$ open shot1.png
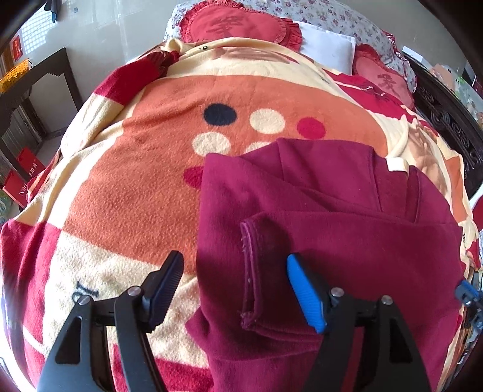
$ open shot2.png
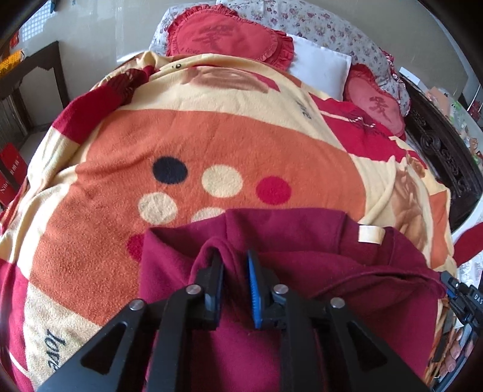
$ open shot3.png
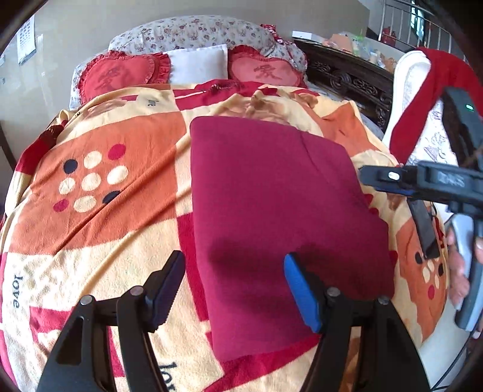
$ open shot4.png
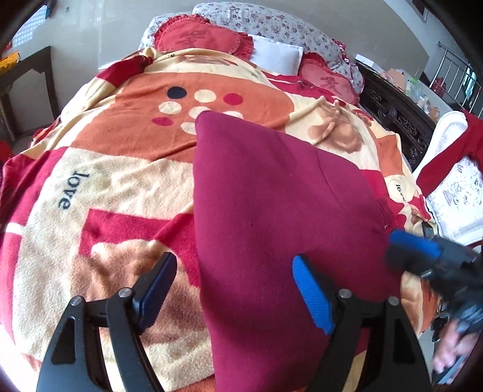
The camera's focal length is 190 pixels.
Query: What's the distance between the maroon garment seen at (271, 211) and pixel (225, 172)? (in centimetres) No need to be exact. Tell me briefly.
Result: About 5 cm.
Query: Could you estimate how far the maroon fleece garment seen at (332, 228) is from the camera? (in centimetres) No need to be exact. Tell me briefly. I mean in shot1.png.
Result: About 12 cm.
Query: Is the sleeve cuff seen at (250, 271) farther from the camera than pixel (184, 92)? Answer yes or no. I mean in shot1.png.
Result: no
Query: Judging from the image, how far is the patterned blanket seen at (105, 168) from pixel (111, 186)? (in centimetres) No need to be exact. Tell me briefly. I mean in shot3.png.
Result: roughly 4 cm
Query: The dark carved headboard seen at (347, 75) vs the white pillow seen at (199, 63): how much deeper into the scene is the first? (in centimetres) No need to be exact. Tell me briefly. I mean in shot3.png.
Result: Just about 16 cm.
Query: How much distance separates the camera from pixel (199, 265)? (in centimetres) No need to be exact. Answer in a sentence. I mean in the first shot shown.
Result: It's about 12 cm away.
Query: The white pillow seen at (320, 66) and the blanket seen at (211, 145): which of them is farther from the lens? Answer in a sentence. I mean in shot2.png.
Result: The white pillow sits farther back.
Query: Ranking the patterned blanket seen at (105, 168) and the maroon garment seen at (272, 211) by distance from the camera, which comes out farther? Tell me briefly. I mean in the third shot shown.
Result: Farther: the patterned blanket
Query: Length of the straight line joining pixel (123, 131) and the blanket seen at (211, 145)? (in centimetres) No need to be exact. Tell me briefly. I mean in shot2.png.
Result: About 11 cm.
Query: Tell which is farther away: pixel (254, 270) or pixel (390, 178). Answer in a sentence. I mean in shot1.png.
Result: Pixel (390, 178) is further away.
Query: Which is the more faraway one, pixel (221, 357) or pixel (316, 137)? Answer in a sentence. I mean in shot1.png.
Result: Pixel (316, 137) lies farther out.
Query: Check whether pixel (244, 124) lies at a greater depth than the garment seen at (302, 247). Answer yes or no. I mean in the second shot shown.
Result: yes
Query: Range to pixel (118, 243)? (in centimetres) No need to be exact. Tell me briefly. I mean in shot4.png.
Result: 15 cm, roughly.
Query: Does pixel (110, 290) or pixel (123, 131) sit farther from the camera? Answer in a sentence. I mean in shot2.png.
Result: That would be pixel (123, 131).
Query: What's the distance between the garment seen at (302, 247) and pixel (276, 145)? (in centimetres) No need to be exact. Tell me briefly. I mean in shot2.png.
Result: 11 cm or so.
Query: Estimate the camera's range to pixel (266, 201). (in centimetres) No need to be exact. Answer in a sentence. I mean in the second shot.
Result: It's roughly 17 cm from the lens.
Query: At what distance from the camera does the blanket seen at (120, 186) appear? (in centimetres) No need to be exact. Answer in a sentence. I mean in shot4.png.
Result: Its depth is about 18 cm.
